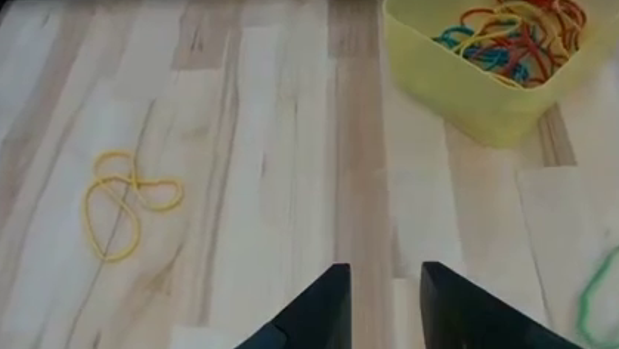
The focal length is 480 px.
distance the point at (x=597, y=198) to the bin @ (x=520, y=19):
17cm.
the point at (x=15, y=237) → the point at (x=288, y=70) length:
23cm.
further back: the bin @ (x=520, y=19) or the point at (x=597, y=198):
The bin @ (x=520, y=19).
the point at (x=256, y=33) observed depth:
43cm.
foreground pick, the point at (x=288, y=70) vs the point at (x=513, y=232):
The point at (x=513, y=232).
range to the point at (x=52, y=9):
48cm.
